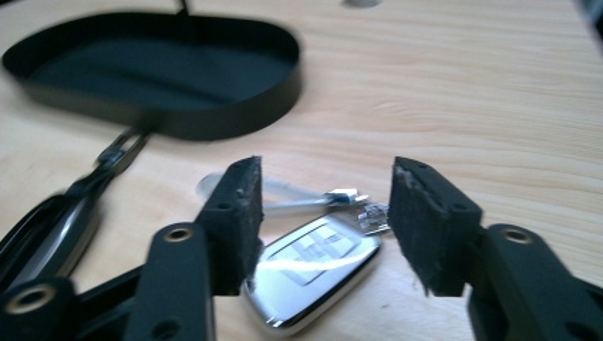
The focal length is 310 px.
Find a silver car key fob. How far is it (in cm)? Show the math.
Position in the image: (313, 264)
Edge pixels: (256, 311), (357, 227)
Span in pixels = sqrt((357 - 256)**2 + (311 - 227)**2) = 131 px
Real span ~ 6.1 cm
Depth = focal length * real span / span in pixels = 310 * 6.1 / 131 = 14.4 cm
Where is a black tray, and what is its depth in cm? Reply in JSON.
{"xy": [187, 77], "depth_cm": 29.8}
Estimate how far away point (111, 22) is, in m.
0.36
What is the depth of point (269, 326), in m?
0.13
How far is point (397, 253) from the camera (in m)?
0.16
